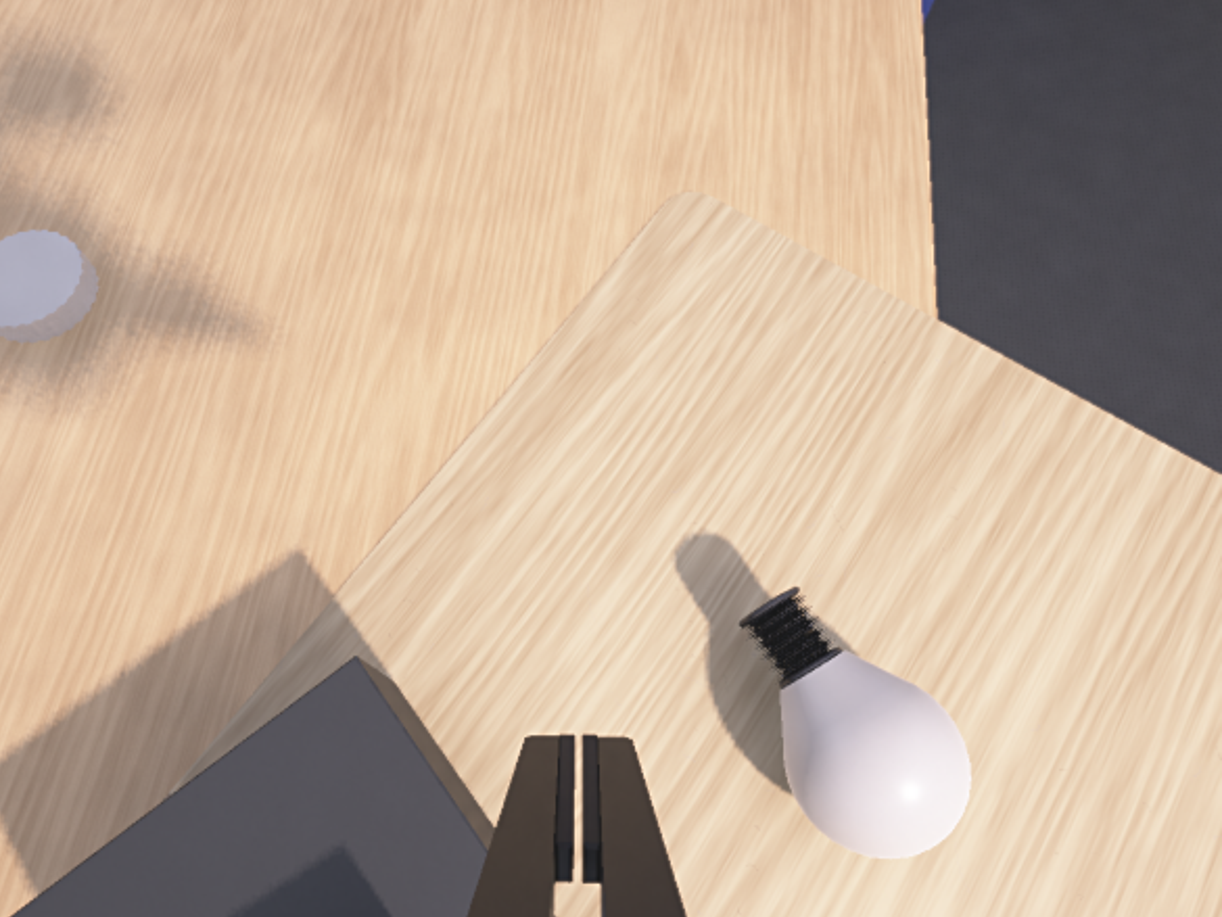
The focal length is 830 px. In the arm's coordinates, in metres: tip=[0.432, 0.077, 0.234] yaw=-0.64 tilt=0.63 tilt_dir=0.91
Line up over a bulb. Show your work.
Bulb: pixel (861, 740)
Where the gripper would land if it went straight down: (571, 780)
Error right in the image ≈ 0.087 m
Error up in the image ≈ 0.012 m
Image right, in the arm's axes = (cos(yaw), sin(yaw)) = (cos(-0.64), sin(-0.64)) = (0.802, -0.597)
Image up, in the arm's axes = (-sin(yaw), cos(yaw)) = (0.597, 0.802)
Move = error right × image right + error up × image up = 0.087 × (0.802, -0.597) + 0.012 × (0.597, 0.802) = (0.077, -0.042) m
New position = tip + move = (0.432, 0.077) + (0.077, -0.042) = (0.509, 0.035) m
Length of the move = √(0.077² + (-0.042)²) = 0.088 m
Lined up before moving (within 0.02 m)? 0.088 ≥ 0.02, so no
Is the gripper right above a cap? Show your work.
Cap: pixel (32, 287)
Where the gripper would land if it went straight down: (571, 780)
Error right in the image ≈ -0.242 m
Error up in the image ≈ 0.199 m
Image right, in the arm's axes = (cos(yaw), sin(yaw)) = (cos(-0.64), sin(-0.64)) = (0.802, -0.597)
Image up, in the arm's axes = (-sin(yaw), cos(yaw)) = (0.597, 0.802)
Move = error right × image right + error up × image up = -0.242 × (0.802, -0.597) + 0.199 × (0.597, 0.802) = (-0.075, 0.304) m
New position = tip + move = (0.432, 0.077) + (-0.075, 0.304) = (0.357, 0.381) m
Length of the move = √((-0.075)² + 0.304²) = 0.313 m
Lined up (within 0.02 m)? 0.313 ≥ 0.02, so no
